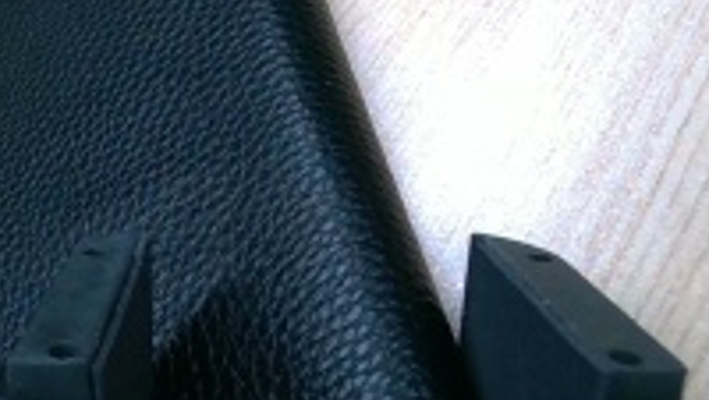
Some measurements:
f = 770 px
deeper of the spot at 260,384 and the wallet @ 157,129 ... wallet @ 157,129
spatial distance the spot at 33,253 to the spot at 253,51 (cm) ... 5
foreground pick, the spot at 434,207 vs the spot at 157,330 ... spot at 157,330
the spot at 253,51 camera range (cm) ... 12
